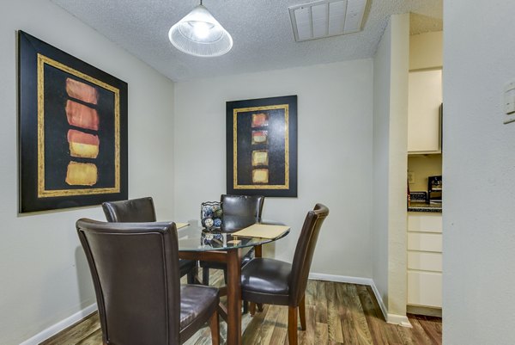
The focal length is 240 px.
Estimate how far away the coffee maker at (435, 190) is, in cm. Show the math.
Edges: (435, 175), (434, 203)
Real size ~ 27.0 cm
Size in pixels = sqrt((435 - 434)**2 + (203 - 175)**2) = 28 px
Depth = focal length * real size / size in pixels = 240 * 27.0 / 28 = 231.4 cm
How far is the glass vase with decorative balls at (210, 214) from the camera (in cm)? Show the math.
Edges: (211, 201), (211, 230)
Real size ~ 24.1 cm
Size in pixels = 230 - 201 = 29 px
Depth = focal length * real size / size in pixels = 240 * 24.1 / 29 = 199.4 cm
